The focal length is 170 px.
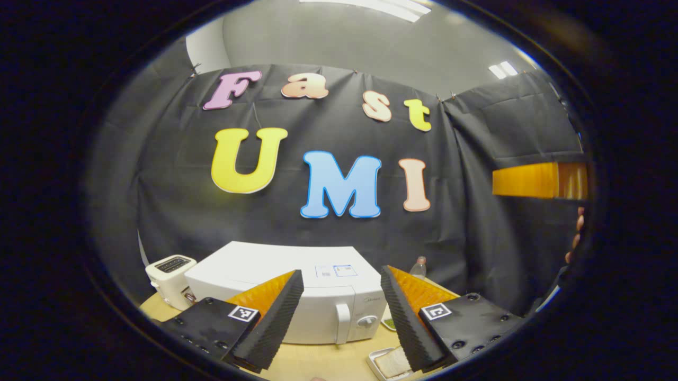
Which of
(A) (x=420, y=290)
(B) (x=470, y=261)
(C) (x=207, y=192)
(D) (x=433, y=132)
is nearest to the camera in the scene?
(A) (x=420, y=290)

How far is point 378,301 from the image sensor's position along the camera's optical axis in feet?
0.836

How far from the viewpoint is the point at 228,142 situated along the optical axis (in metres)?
0.589

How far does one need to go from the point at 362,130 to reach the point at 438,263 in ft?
2.887

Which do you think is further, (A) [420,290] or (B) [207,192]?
(B) [207,192]

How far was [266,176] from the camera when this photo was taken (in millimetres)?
628

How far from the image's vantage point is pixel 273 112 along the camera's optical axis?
665 mm

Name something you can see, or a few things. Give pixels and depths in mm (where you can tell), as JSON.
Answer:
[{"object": "white toaster", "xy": [170, 280]}, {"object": "white microwave oven", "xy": [315, 313], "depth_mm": 245}]

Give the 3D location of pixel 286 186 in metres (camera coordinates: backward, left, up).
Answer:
(-0.658, 0.214, 0.036)

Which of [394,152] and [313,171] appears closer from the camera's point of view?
[313,171]

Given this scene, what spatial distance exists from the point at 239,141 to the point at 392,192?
0.748 meters

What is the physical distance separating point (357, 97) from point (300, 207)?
0.721 metres

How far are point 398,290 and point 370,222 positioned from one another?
0.652m

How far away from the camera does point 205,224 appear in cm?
52.2

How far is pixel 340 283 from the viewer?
28.3 centimetres

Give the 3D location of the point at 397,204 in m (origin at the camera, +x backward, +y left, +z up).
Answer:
(-0.778, -0.276, -0.055)

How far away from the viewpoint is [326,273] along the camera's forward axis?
1.085ft

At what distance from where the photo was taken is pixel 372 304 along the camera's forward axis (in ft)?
0.831
